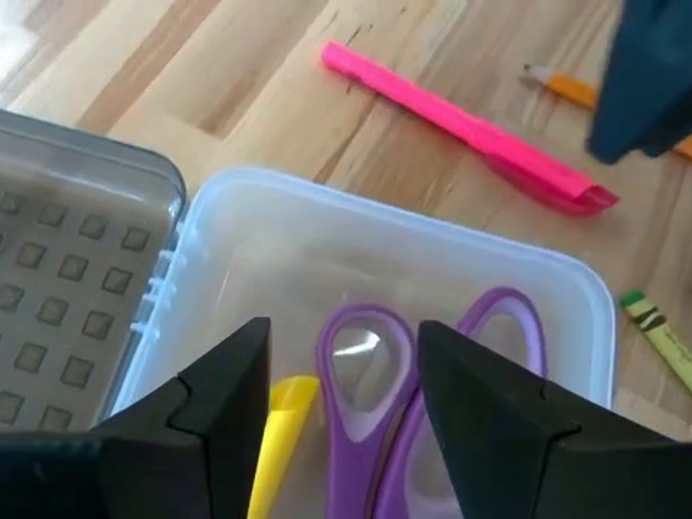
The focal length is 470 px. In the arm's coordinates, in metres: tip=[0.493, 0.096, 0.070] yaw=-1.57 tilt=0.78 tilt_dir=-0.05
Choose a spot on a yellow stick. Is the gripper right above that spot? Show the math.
Yellow stick: pixel (277, 431)
Going straight down, the gripper lands at: (335, 381)
Error right in the picture ~ -0.018 m
Error up in the picture ~ -0.016 m
Picture right, in the arm's axes = (cos(yaw), sin(yaw)) = (cos(-1.57), sin(-1.57)) = (0.001, -1.000)
Picture up, in the arm's axes = (-sin(yaw), cos(yaw)) = (1.000, 0.001)
Move = error right * picture right + error up * picture up = -0.018 * (0.001, -1.000) + (-0.016) * (1.000, 0.001) = (-0.016, 0.018) m
New position = tip + move = (0.493, 0.096) + (-0.016, 0.018) = (0.477, 0.114) m
Distance to move = sqrt((-0.016)**2 + 0.018**2) = 0.024 m
Lined up (within 0.02 m)? 0.024 >= 0.02, so no
